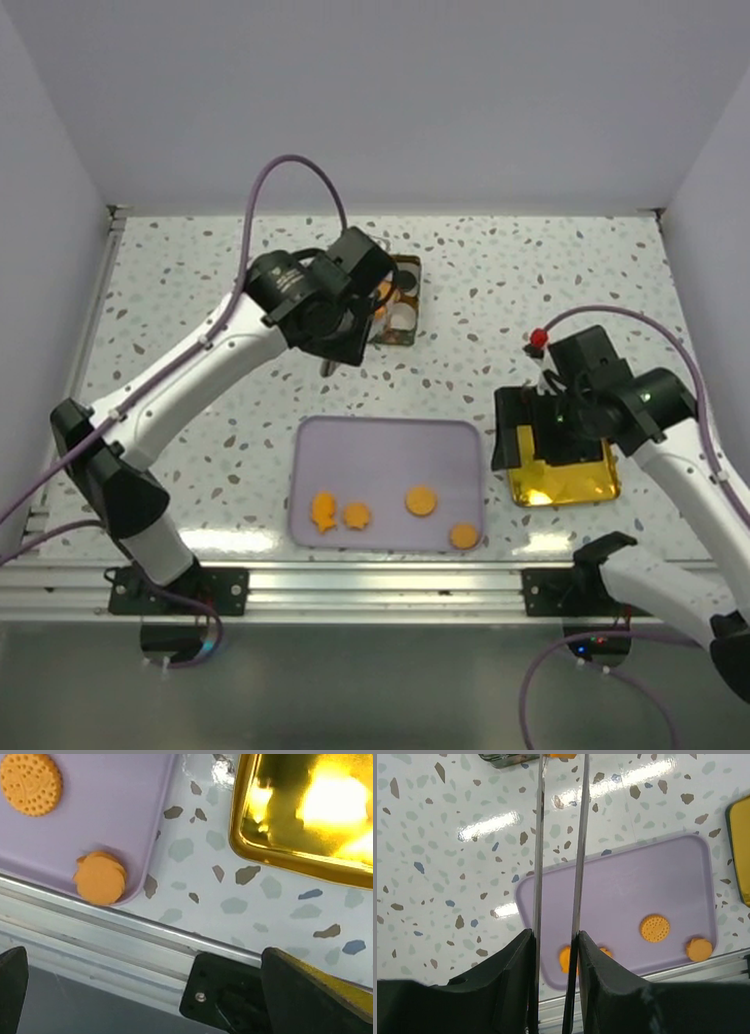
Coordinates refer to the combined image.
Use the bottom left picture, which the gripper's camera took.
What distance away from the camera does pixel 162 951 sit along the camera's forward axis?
1.118 feet

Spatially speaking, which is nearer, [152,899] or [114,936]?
[152,899]

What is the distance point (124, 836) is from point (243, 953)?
5.15 inches

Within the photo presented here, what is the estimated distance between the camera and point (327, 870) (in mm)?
275

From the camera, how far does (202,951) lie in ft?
1.092

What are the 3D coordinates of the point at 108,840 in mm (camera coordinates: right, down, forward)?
(-58, -39, 299)

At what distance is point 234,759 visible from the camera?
0.853 ft

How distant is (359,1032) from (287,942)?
234 millimetres

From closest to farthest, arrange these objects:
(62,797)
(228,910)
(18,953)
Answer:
(18,953)
(62,797)
(228,910)

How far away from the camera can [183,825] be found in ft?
0.940

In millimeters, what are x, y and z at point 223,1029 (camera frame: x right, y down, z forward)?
(32, 121, 361)

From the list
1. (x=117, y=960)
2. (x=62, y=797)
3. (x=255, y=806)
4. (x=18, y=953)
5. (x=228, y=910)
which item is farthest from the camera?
(x=117, y=960)

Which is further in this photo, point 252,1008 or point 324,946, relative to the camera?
point 252,1008

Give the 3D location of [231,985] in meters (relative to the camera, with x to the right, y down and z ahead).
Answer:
(0.036, 0.075, 0.336)

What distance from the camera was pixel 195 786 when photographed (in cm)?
27.2

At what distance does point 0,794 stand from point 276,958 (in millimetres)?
255

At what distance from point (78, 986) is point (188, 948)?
0.121 m

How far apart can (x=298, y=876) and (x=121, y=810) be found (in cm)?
13.2

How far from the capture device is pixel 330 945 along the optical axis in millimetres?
307

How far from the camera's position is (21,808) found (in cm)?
28.9

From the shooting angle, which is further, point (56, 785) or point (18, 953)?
point (56, 785)

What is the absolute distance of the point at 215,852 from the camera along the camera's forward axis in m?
0.291

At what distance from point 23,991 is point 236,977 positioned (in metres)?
0.219
